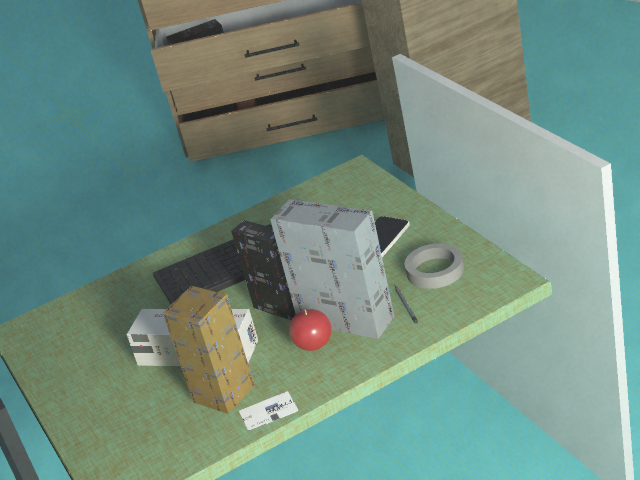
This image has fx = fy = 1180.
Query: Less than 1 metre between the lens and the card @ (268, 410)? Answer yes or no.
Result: No
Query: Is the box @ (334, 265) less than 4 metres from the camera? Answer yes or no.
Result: Yes
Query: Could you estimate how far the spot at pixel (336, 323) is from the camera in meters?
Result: 2.02 metres
